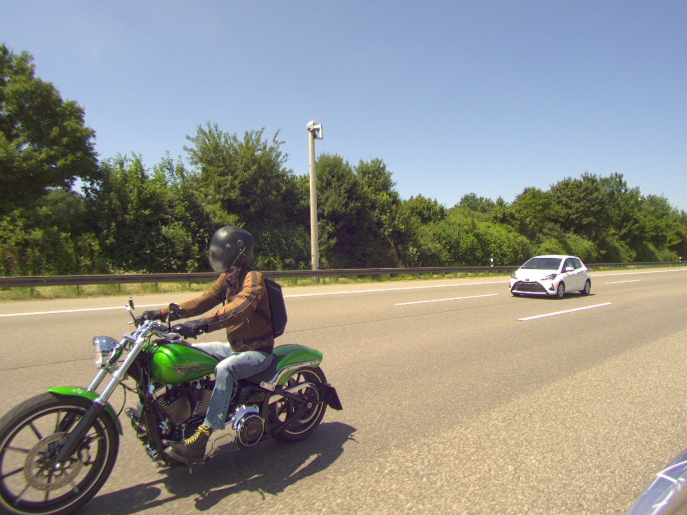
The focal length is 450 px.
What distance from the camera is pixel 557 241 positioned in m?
54.9

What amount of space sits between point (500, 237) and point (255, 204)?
2693cm

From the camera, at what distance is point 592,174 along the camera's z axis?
63.9 metres

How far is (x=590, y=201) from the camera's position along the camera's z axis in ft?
202

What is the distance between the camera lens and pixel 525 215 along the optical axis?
50370 millimetres

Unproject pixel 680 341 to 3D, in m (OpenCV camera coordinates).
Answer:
(5.92, 1.43, 8.30)

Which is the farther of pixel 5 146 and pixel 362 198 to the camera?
pixel 362 198

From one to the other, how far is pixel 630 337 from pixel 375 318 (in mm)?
4847

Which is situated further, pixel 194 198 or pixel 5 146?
pixel 194 198

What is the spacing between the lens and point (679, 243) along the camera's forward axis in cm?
8404

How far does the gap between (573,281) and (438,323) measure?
9.08 meters

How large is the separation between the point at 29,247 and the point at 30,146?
4.21m

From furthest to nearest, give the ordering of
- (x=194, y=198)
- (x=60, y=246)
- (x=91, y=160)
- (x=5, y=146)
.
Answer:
(x=194, y=198), (x=91, y=160), (x=60, y=246), (x=5, y=146)

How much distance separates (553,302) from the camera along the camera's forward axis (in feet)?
47.4

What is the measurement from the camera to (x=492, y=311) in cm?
1211

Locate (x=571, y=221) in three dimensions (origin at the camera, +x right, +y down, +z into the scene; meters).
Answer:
(32.09, -4.84, 65.41)

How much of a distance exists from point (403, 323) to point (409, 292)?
7872mm

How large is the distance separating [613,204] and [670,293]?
205 ft

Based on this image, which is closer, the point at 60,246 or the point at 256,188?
the point at 60,246

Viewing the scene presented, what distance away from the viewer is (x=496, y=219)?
50.7m

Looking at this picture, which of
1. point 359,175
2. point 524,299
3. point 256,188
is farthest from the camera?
point 359,175

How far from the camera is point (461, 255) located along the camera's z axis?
132 ft

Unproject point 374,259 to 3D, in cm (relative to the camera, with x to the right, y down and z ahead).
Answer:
(216, 14, 3222)
